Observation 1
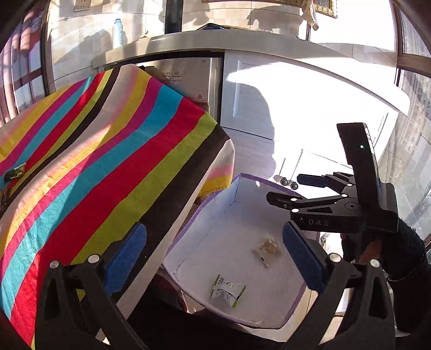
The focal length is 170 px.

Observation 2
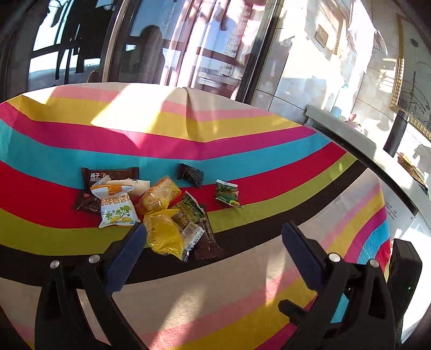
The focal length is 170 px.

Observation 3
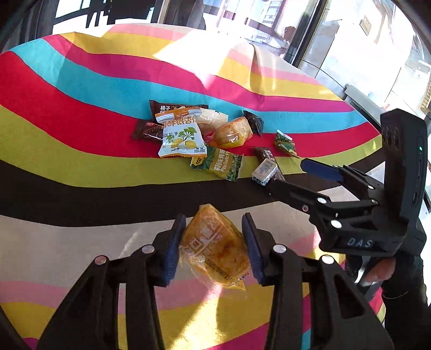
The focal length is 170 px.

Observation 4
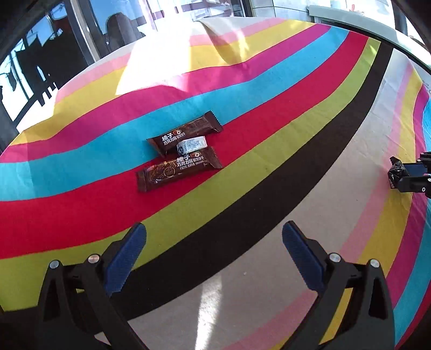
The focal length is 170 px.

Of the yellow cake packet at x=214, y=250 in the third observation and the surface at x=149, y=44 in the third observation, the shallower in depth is the yellow cake packet at x=214, y=250 in the third observation.
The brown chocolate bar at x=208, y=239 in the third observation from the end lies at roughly 8 inches from the camera.
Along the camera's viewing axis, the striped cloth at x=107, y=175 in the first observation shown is 9 inches out.
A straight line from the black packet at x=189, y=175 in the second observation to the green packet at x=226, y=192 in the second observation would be 3 inches long.
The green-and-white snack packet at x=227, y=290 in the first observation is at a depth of 11 inches.
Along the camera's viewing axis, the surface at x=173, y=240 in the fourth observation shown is 6 inches out.
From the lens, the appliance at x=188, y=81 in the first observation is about 14 inches away.
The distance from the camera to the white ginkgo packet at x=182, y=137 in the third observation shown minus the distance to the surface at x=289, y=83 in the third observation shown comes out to -6 inches.
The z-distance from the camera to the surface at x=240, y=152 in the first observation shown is 21 inches.
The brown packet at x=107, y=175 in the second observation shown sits 8 inches from the camera.
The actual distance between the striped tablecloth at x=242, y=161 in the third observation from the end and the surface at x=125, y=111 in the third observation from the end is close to 11 inches.
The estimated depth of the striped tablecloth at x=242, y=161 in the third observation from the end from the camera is 15 inches.
